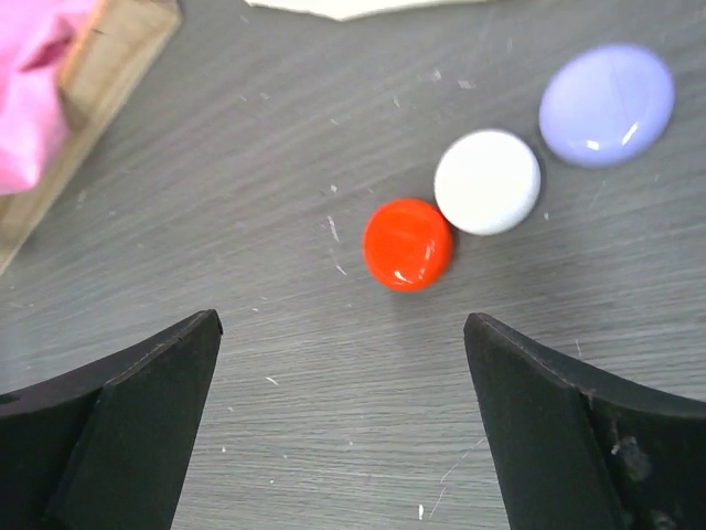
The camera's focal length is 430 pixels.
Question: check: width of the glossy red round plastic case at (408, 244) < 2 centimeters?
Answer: nope

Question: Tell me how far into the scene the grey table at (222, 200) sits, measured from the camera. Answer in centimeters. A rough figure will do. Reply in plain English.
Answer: Relative to the camera, the grey table at (222, 200) sits at a depth of 32 centimeters.

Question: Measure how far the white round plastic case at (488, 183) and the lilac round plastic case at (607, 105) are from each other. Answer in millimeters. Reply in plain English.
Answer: Taking depth into account, the white round plastic case at (488, 183) and the lilac round plastic case at (607, 105) are 55 millimeters apart.

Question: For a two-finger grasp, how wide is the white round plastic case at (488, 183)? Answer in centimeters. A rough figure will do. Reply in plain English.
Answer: The white round plastic case at (488, 183) is roughly 5 centimeters across.

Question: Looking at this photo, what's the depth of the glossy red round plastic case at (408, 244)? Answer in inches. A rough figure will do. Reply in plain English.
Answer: In this image, the depth of the glossy red round plastic case at (408, 244) is roughly 9 inches.

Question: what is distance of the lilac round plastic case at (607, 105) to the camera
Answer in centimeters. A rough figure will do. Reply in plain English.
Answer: The lilac round plastic case at (607, 105) has a depth from the camera of 17 centimeters.

